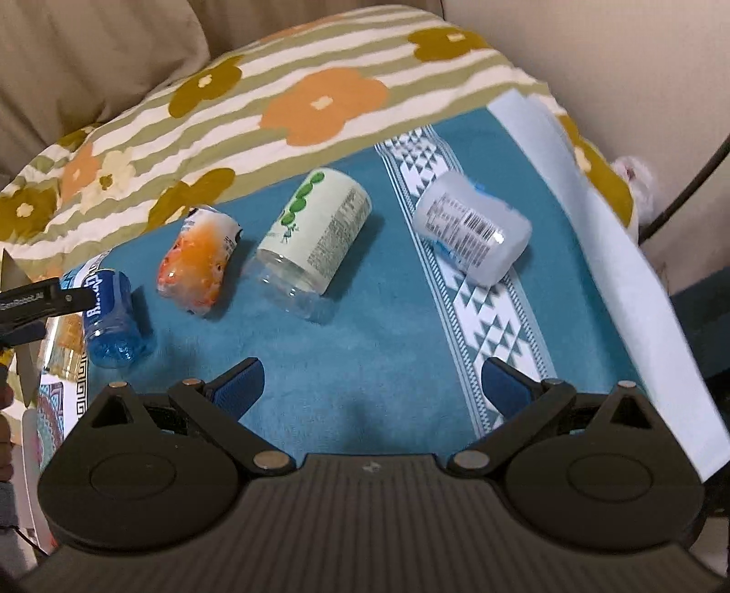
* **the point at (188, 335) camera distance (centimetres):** 28.4
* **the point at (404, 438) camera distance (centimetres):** 22.1
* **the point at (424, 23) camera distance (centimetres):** 80.8
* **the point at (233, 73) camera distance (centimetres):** 79.4
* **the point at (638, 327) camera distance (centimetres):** 17.7
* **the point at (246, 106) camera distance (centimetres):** 72.7
